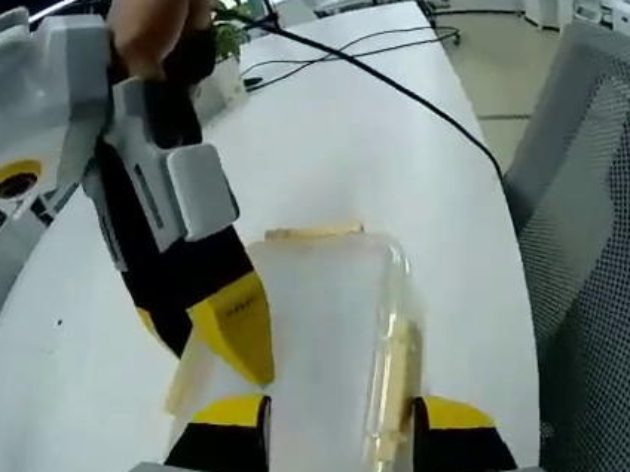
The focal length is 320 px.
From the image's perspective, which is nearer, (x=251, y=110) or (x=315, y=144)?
(x=315, y=144)

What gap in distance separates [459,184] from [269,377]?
24.0 cm

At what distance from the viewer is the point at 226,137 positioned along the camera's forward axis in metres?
0.541

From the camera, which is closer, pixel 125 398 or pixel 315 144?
pixel 125 398

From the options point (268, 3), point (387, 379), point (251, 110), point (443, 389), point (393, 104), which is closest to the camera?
point (387, 379)

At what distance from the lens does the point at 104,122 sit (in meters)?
0.093

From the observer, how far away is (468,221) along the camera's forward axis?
0.782ft

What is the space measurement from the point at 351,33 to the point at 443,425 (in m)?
1.107

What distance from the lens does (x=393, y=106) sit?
1.372ft

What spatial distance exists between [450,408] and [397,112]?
1.296 feet

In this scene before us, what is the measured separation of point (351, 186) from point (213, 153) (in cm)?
22.7

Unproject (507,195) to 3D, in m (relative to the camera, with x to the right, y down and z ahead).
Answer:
(0.180, -0.041, 0.255)

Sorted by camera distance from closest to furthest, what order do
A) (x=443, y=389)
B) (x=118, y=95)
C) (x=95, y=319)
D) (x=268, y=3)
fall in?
1. (x=118, y=95)
2. (x=443, y=389)
3. (x=95, y=319)
4. (x=268, y=3)

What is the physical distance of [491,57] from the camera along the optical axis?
100.89 inches

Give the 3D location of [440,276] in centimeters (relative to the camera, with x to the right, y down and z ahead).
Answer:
(9.1, 2.9, 21.4)

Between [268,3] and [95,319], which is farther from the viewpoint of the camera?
[268,3]

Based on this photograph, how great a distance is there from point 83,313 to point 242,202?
0.943ft

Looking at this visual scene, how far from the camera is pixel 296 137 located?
43.8 cm

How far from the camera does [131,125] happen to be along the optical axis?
0.092 meters

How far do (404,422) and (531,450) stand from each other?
0.311 feet

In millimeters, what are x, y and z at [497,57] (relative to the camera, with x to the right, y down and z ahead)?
(1873, -1954, 2535)

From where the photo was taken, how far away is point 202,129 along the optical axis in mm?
637

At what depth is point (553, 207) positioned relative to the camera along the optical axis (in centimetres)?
20.7
